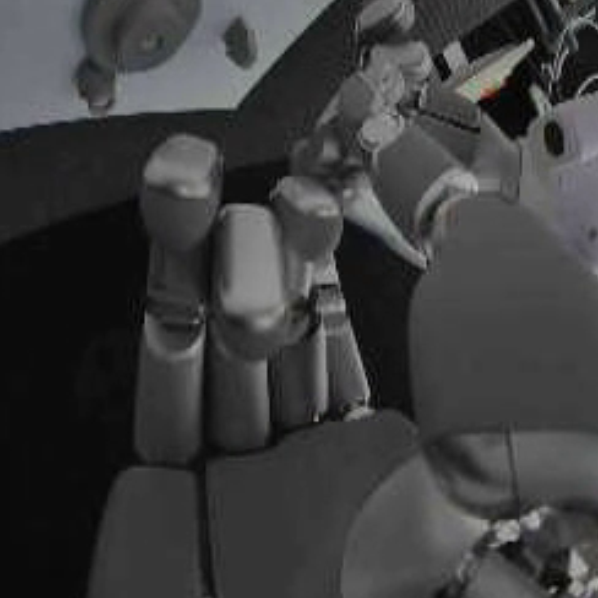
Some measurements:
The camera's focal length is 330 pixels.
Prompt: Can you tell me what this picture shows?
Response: A close view of a grey robotic hand with jointed fingers, with a dark surface and a pale area holding a roundish grey object behind it, and some wires at the upper right.

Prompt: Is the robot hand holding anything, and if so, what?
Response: The fingers in the middle of the view don't appear to be holding anything.

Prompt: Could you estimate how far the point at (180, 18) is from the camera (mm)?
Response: 133 millimetres.

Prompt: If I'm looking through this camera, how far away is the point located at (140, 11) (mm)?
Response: 116 millimetres.

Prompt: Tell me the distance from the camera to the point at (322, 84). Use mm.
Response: 375 millimetres.

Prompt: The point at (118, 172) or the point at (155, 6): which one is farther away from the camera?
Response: The point at (118, 172).

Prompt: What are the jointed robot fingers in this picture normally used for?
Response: Grasping and handling objects

